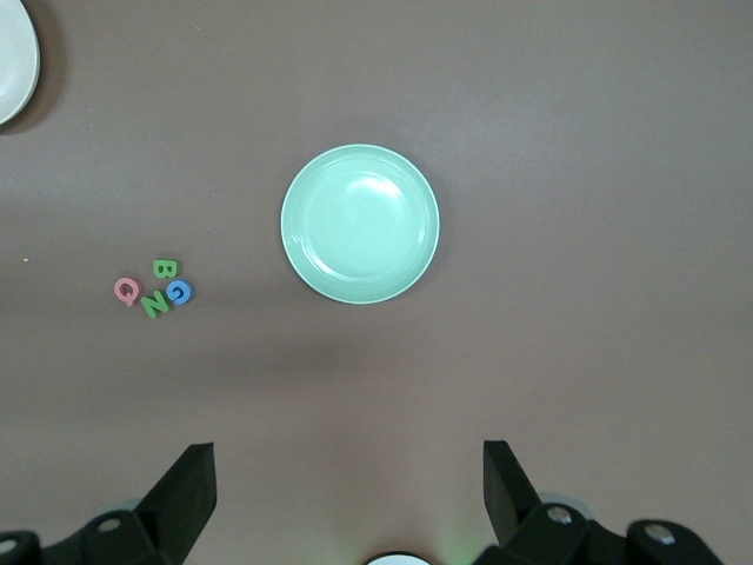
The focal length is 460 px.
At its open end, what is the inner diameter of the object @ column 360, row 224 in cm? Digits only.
19
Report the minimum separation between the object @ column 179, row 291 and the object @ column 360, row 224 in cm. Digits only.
14
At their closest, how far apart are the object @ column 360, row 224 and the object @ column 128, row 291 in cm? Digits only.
21
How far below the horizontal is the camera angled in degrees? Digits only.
81
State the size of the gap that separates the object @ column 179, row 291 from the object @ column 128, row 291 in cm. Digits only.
3
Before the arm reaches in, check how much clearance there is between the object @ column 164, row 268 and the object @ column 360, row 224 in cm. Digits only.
15
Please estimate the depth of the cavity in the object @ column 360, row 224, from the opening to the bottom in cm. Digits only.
2
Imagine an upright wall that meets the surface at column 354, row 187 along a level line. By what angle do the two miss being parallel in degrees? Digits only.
89
